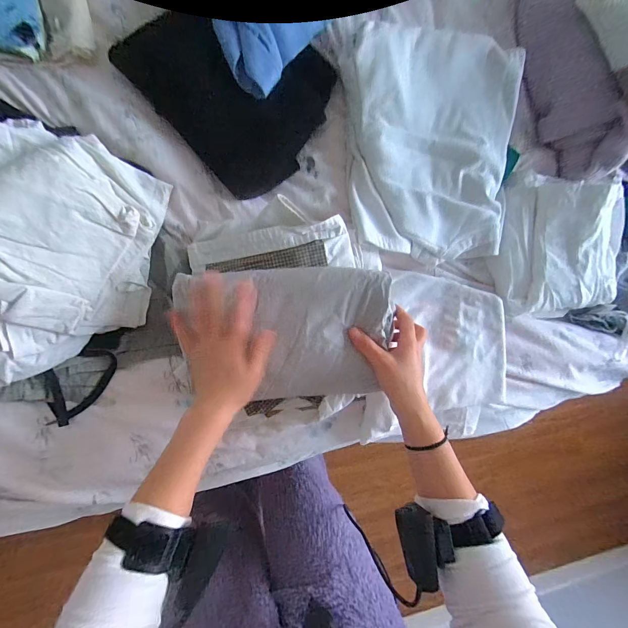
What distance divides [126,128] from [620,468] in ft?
6.16

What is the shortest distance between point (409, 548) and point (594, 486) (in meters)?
1.62

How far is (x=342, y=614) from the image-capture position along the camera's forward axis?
1.371 ft

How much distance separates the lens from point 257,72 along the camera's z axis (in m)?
0.41

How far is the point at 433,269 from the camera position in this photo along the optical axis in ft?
1.72

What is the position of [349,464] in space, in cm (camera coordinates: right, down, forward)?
(11.8, 50.5, 109.3)

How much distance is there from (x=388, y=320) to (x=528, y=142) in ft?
1.37

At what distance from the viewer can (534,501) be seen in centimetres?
162.6

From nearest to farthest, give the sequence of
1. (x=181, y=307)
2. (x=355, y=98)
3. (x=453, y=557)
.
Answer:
1. (x=453, y=557)
2. (x=181, y=307)
3. (x=355, y=98)

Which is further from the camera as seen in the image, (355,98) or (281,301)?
(355,98)

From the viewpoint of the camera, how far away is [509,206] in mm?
514

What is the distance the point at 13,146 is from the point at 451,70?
1.868ft

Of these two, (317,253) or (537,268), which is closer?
(317,253)

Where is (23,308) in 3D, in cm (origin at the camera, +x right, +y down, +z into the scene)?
(-33.3, -0.6, 37.3)

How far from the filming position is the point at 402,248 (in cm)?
46.8

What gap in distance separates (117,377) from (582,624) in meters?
1.12

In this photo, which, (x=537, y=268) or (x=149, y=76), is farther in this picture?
(x=537, y=268)

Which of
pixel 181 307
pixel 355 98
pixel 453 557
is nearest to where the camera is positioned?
pixel 453 557

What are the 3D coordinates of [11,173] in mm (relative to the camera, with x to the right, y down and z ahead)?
(-323, -150, 347)

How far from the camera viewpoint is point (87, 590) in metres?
0.27

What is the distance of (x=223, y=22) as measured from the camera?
39.0cm

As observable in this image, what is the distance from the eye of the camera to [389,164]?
464 mm

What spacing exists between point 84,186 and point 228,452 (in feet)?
1.26
